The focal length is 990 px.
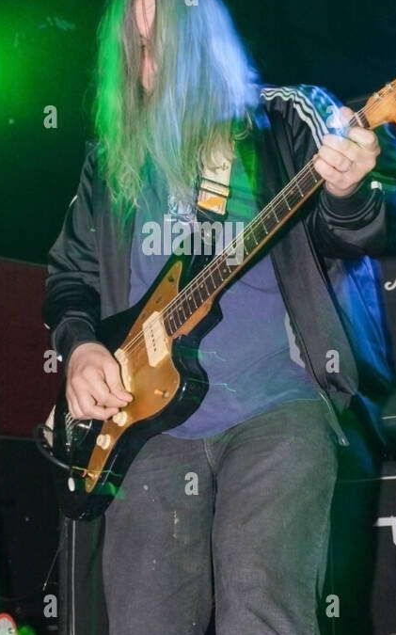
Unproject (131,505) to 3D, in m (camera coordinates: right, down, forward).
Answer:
(-0.15, 0.42, 2.22)

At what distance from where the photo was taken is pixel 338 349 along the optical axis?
2079 millimetres

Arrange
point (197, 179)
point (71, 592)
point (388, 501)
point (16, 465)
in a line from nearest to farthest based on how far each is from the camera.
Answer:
point (197, 179) < point (388, 501) < point (71, 592) < point (16, 465)

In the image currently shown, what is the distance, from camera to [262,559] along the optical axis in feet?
6.15

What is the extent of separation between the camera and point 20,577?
671 centimetres

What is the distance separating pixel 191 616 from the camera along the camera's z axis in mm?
2111

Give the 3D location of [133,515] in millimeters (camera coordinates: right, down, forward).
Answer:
(-144, 439, 2199)

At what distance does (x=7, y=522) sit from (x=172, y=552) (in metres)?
4.84

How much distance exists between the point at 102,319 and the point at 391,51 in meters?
4.41

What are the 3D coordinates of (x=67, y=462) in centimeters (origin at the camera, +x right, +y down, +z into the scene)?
(-33, 37, 253)

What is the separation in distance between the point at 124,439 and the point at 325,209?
2.31 ft

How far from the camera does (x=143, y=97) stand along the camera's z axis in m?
2.70

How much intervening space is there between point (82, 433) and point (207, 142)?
0.79 m

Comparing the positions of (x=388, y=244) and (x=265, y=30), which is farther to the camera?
(x=265, y=30)

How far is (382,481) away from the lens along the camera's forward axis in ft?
11.0

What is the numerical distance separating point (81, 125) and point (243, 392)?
235 inches

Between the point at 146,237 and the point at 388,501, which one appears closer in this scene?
the point at 146,237

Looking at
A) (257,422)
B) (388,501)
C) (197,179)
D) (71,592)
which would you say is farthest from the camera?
(71,592)

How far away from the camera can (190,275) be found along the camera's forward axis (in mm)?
2322

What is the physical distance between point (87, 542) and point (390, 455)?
1.35 metres

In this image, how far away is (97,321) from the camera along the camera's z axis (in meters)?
2.61

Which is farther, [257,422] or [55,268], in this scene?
[55,268]

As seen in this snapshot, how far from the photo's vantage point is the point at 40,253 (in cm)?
780
